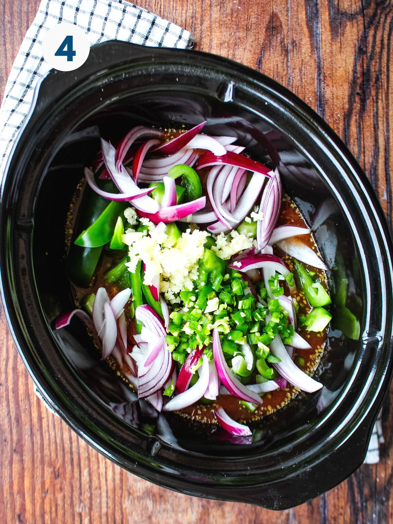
Checking: how far is the minced garlic pile from my camera right now? I need it in cm. Round it.

~38cm

Please give distance of the sliced red onion seen at [269, 210] from the minced garlic pile seen at [175, 255]. I need it in cm. Round it.

~9cm

How far from the camera would you say the green bell pepper slice seen at [85, 219] is? I need it in cm. Round it.

~41cm

